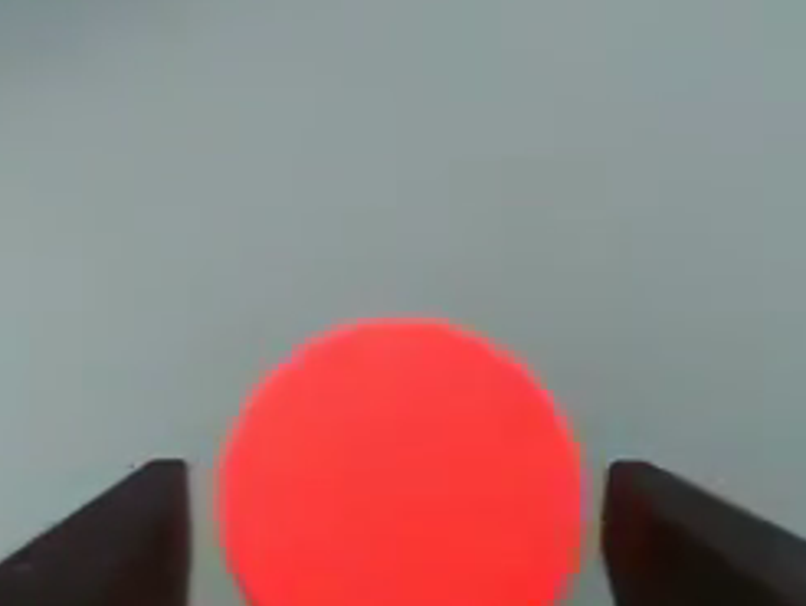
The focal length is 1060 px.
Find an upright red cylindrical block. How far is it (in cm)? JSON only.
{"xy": [398, 499], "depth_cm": 8.8}
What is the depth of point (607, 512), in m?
0.105
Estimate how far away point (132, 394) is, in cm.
14.0
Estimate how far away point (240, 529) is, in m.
0.088
